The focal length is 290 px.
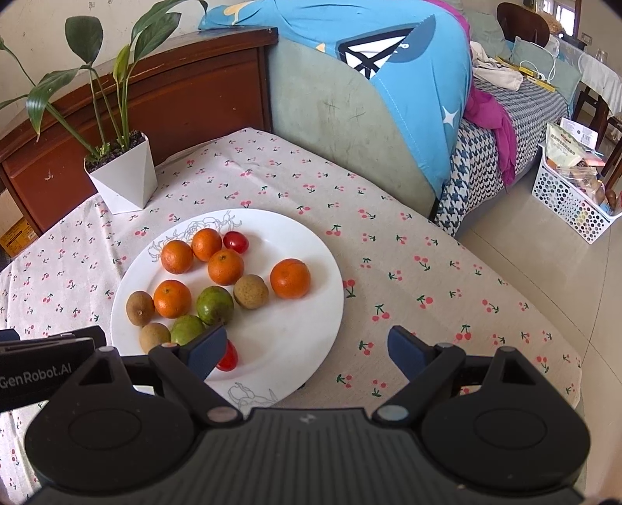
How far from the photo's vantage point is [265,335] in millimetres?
215

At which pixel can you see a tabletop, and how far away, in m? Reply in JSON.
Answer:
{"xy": [427, 272], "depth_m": 0.250}

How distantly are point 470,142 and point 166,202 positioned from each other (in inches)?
17.81

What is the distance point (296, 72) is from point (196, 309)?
372 mm

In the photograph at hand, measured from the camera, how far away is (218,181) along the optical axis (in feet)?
1.182

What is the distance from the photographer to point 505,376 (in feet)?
0.236

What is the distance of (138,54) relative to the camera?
0.239 meters

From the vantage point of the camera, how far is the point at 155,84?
0.310m

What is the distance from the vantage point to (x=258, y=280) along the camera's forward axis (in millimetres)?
221

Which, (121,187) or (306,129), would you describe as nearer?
(121,187)

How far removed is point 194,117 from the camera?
390mm

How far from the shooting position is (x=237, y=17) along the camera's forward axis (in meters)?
0.397

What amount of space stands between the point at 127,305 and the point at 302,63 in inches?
15.26

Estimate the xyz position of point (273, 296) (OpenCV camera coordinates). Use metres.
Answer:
(-0.027, 0.029, 0.236)

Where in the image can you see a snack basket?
(572, 194)

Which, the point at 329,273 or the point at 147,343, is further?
the point at 329,273

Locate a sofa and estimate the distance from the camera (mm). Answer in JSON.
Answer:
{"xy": [342, 113], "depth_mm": 358}

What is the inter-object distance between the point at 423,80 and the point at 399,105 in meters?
0.043

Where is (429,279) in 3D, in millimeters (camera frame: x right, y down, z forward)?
(110, 17, 245)

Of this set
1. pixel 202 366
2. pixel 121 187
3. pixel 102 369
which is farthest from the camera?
pixel 121 187
